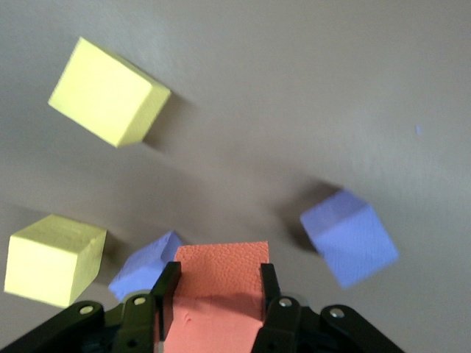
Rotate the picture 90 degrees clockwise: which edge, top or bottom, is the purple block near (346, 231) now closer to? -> bottom
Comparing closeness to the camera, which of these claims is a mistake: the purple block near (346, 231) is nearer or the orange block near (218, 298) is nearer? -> the purple block is nearer
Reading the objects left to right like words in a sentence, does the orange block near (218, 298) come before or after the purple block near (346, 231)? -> before
